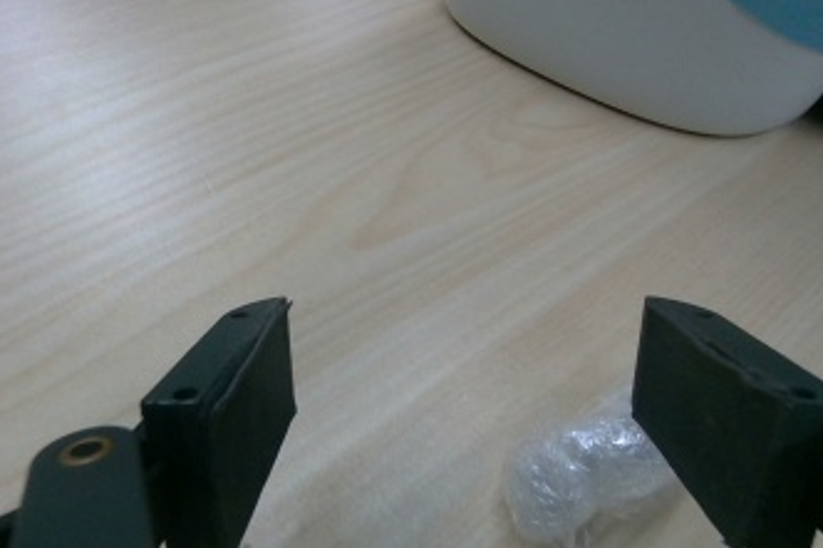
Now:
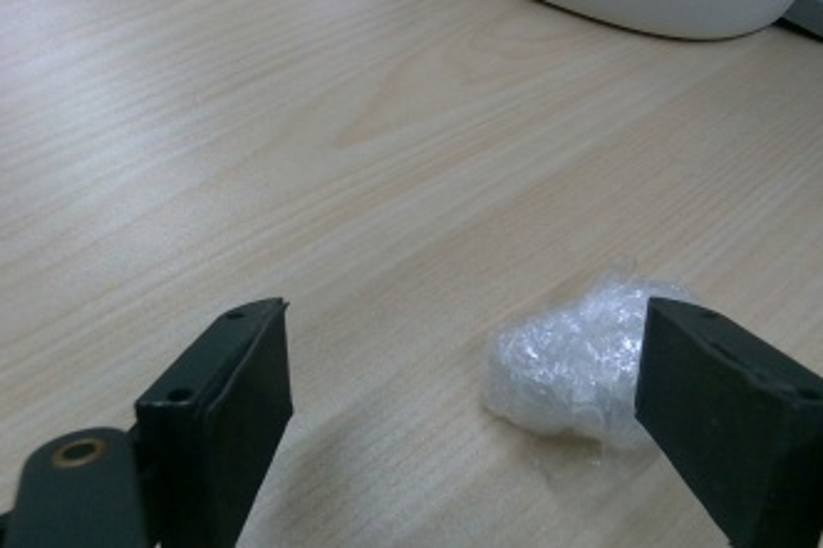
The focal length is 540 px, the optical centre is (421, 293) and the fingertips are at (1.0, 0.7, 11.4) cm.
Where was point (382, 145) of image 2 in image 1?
[405, 247]
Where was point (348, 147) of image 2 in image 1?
[369, 249]
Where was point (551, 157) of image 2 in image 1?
[578, 266]
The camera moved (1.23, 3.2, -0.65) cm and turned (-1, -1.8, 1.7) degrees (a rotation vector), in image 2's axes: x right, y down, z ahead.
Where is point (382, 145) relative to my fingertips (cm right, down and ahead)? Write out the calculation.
Match in image 1: (405, 247)
Lens distortion: small
Corrected for the turn = (405, 247) rotated by (1, 1.8, -1.7) degrees = (420, 238)
Parallax in y = 238 - 145 = 93 px
Pixels from centre = 238 - 293 = -55 px
Depth = (focal length · move down - pixels from centre · move ahead) / parallax = (540 · 3.2 - (-55) · (-0.65)) / 93 = (1728 - 35.75) / 93 = 1692.25 / 93 = 18.2 cm
Right of the camera = (x - centre x) · depth / focal length = (382 - 421) · 18.2 / 540 = -1.3 cm
Down from the camera = (y - centre y) · depth / focal length = (145 - 293) · 18.2 / 540 = -5.0 cm
From the fingertips = (right, down, depth) - fingertips = (-1.3, -5.0, 18.2) - (1.0, 0.7, 11.4) = (-2.3, -5.7, 6.8) cm
Between the fingers? no
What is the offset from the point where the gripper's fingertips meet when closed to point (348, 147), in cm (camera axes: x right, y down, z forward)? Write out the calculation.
Match in image 1: (369, 249)
Lens distortion: small
Corrected for the turn = (369, 249) rotated by (1, 1.8, -1.7) degrees = (385, 241)
Parallax in y = 241 - 147 = 94 px
Pixels from centre = 241 - 293 = -52 px
Depth = (focal length · move down - pixels from centre · move ahead) / parallax = (540 · 3.2 - (-52) · (-0.65)) / 94 = (1728 - 33.8) / 94 = 1694.2 / 94 = 18.0 cm
Right of the camera = (x - centre x) · depth / focal length = (348 - 421) · 18.0 / 540 = -2.4 cm
Down from the camera = (y - centre y) · depth / focal length = (147 - 293) · 18.0 / 540 = -4.9 cm
From the fingertips = (right, down, depth) - fingertips = (-2.4, -4.9, 18.0) - (1.0, 0.7, 11.4) = (-3.4, -5.6, 6.6) cm
Between the fingers? no
